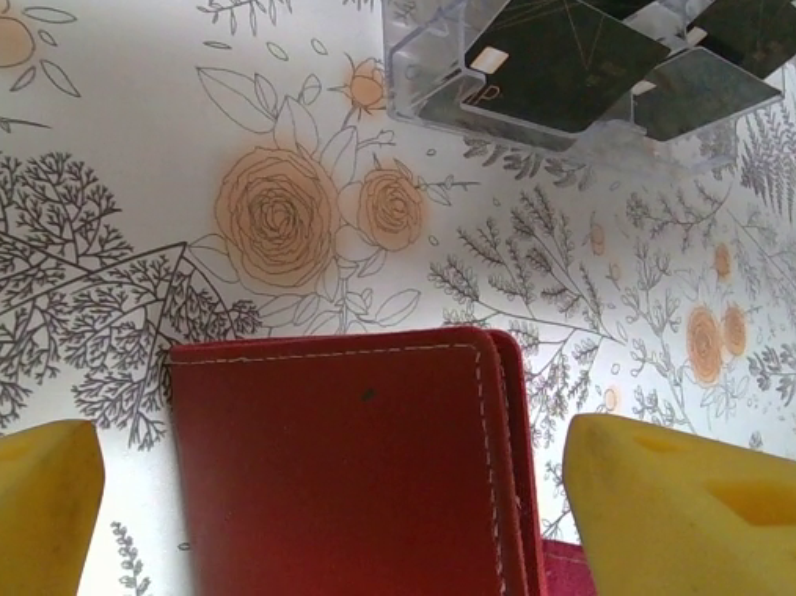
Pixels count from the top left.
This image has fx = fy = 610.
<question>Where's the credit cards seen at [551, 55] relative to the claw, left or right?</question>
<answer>Right.</answer>
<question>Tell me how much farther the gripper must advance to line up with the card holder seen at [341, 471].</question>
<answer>~1.4 centimeters.</answer>
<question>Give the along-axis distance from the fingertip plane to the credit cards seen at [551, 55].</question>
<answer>~13.0 centimeters.</answer>
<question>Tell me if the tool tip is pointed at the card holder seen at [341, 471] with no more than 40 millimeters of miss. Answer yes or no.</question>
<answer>Yes.</answer>
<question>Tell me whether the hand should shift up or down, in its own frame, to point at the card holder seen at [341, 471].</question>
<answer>Down.</answer>
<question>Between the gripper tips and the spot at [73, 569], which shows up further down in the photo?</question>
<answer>The spot at [73, 569].</answer>
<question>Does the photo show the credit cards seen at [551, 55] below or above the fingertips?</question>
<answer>Above.</answer>
